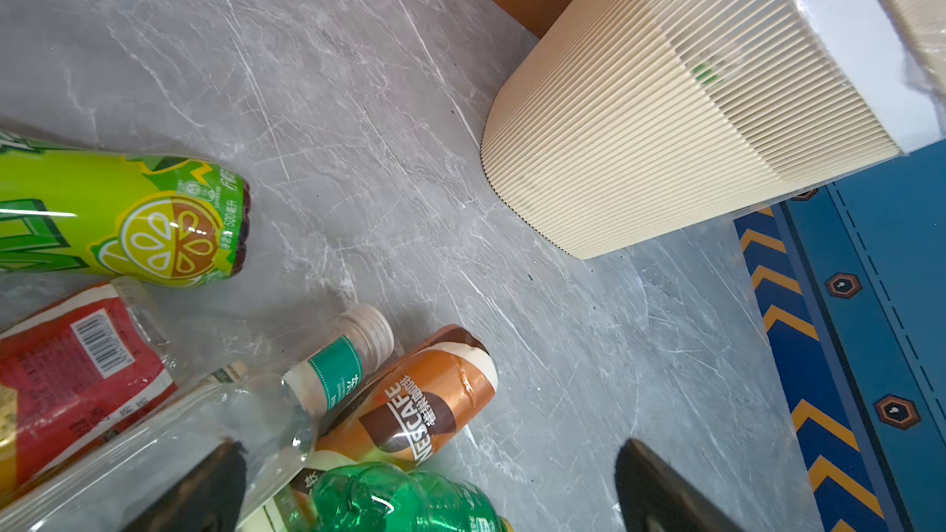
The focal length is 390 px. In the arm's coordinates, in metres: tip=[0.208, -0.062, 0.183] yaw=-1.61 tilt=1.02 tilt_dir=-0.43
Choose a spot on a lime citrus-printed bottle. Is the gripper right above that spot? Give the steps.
Lime citrus-printed bottle: pixel (62, 216)
Going straight down, the gripper lands at: (295, 455)
Offset right in the picture ≈ -0.113 m
Offset up in the picture ≈ 0.090 m
Picture right, in the arm's axes = (cos(yaw), sin(yaw)) = (cos(-1.61), sin(-1.61)) = (-0.039, -0.999)
Picture up, in the arm's axes = (-sin(yaw), cos(yaw)) = (0.999, -0.039)
Move = offset right * picture right + offset up * picture up = -0.113 * (-0.039, -0.999) + 0.090 * (0.999, -0.039) = (0.094, 0.109) m
New position = tip + move = (0.208, -0.062) + (0.094, 0.109) = (0.302, 0.047) m
Length of the move = sqrt(0.094^2 + 0.109^2) = 0.144 m
Lined up (within 0.02 m)? 0.144 >= 0.02, so no
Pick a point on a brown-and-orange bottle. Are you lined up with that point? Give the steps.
Brown-and-orange bottle: pixel (419, 401)
Going straight down, the gripper lands at: (295, 455)
Offset right in the picture ≈ 0.067 m
Offset up in the picture ≈ 0.025 m
Picture right, in the arm's axes = (cos(yaw), sin(yaw)) = (cos(-1.61), sin(-1.61)) = (-0.039, -0.999)
Picture up, in the arm's axes = (-sin(yaw), cos(yaw)) = (0.999, -0.039)
Move = offset right * picture right + offset up * picture up = 0.067 * (-0.039, -0.999) + 0.025 * (0.999, -0.039) = (0.022, -0.068) m
New position = tip + move = (0.208, -0.062) + (0.022, -0.068) = (0.230, -0.130) m
Length of the move = sqrt(0.022^2 + (-0.068)^2) = 0.071 m
Lined up (within 0.02 m)? 0.071 >= 0.02, so no
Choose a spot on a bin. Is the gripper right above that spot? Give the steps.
Bin: pixel (670, 114)
Going straight down, the gripper lands at: (295, 455)
Offset right in the picture ≈ 0.208 m
Offset up in the picture ≈ 0.205 m
Picture right, in the arm's axes = (cos(yaw), sin(yaw)) = (cos(-1.61), sin(-1.61)) = (-0.039, -0.999)
Picture up, in the arm's axes = (-sin(yaw), cos(yaw)) = (0.999, -0.039)
Move = offset right * picture right + offset up * picture up = 0.208 * (-0.039, -0.999) + 0.205 * (0.999, -0.039) = (0.197, -0.216) m
New position = tip + move = (0.208, -0.062) + (0.197, -0.216) = (0.405, -0.278) m
Length of the move = sqrt(0.197^2 + (-0.216)^2) = 0.292 m
Lined up (within 0.02 m)? 0.292 >= 0.02, so no
